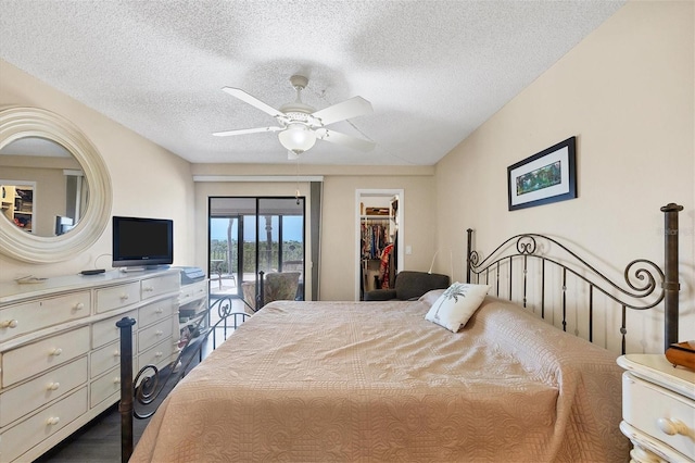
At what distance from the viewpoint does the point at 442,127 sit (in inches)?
109

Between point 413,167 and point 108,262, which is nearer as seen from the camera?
point 108,262

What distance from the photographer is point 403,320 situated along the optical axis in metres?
2.25

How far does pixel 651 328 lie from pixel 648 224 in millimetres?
452

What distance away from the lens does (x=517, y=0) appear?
129 centimetres

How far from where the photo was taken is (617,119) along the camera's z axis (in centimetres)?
137

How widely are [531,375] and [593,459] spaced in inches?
12.2

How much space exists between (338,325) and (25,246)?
2.14m

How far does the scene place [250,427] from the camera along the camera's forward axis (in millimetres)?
1120

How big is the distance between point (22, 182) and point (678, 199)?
3554mm

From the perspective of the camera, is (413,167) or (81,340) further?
(413,167)

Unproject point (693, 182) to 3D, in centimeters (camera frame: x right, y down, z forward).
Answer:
(130, -19, 108)

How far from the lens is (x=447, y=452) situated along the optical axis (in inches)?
43.6

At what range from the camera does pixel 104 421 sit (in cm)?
212

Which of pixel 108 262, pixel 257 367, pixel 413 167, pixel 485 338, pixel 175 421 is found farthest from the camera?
pixel 413 167

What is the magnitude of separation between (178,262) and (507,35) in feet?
13.4

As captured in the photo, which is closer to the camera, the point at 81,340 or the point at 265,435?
the point at 265,435

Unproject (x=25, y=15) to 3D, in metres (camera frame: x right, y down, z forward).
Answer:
(-1.59, -1.06, 1.41)

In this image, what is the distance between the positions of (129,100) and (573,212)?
127 inches

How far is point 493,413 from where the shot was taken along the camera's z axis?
1.13m

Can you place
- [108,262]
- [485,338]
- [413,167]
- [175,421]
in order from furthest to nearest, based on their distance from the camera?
[413,167] → [108,262] → [485,338] → [175,421]

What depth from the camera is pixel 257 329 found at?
198 centimetres

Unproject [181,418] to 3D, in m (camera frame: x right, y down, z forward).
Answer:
(-0.65, 0.73, 1.12)
